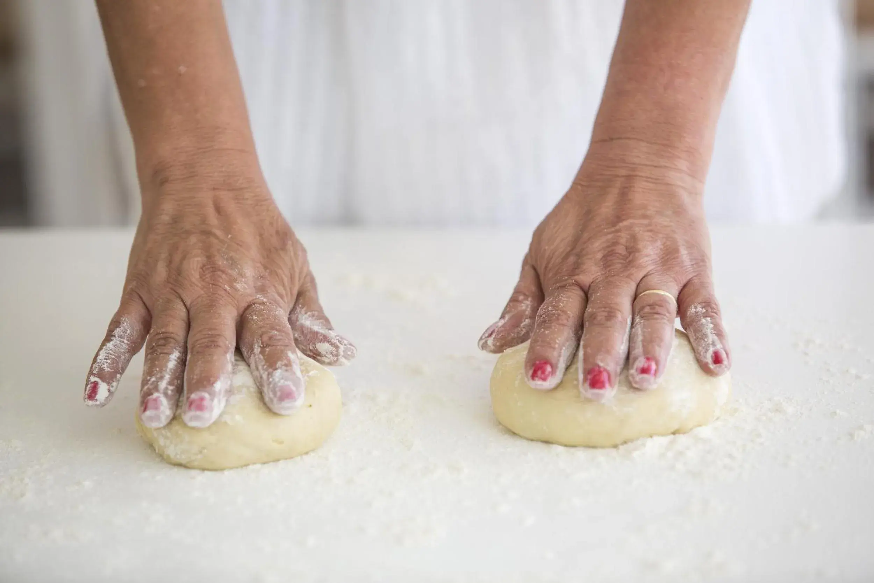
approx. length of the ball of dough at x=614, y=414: 0.140 m
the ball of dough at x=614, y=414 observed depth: 0.741 m
